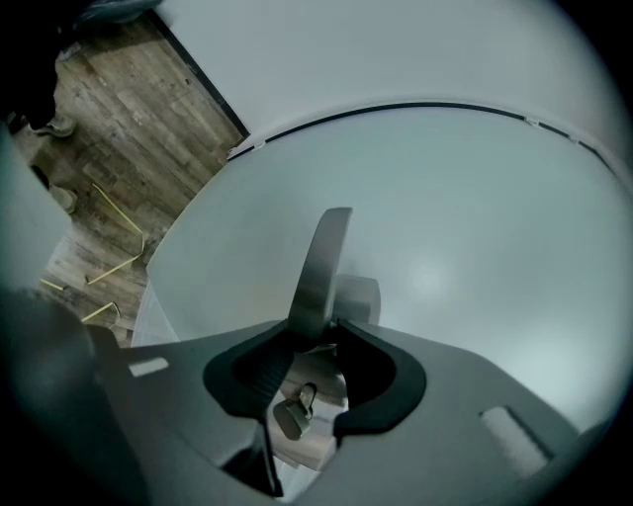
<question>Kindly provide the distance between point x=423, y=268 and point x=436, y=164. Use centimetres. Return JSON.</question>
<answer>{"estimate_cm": 22.9}</answer>
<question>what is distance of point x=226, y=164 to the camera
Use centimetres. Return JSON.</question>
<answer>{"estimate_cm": 83.5}</answer>
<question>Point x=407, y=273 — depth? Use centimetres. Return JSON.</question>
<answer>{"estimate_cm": 16.2}</answer>
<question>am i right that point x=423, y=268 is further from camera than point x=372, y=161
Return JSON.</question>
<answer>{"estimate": false}</answer>
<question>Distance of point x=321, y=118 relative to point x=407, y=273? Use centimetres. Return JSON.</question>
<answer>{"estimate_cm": 70.5}</answer>
